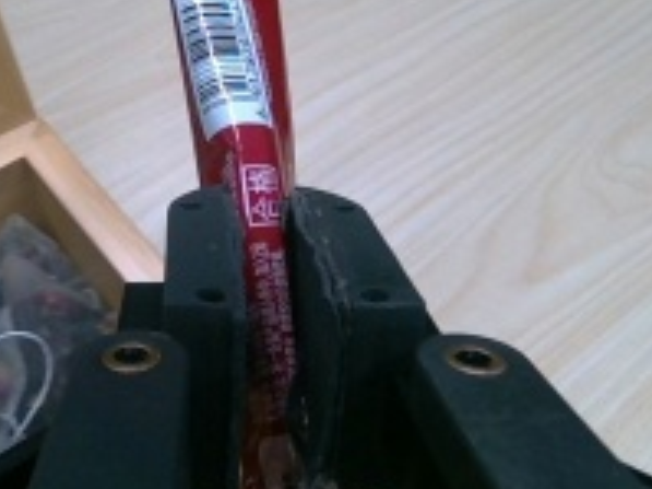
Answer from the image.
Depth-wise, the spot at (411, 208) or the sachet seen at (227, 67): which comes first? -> The sachet seen at (227, 67)
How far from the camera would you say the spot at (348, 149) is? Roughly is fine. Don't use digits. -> Thirty-three centimetres
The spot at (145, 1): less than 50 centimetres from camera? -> Yes
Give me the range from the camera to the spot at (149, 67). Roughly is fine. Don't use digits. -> Thirty-four centimetres
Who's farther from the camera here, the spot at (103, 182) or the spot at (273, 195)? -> The spot at (103, 182)
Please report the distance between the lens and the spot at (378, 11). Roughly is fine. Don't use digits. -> Thirty-nine centimetres
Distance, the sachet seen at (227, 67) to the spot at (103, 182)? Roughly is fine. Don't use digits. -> Nineteen centimetres
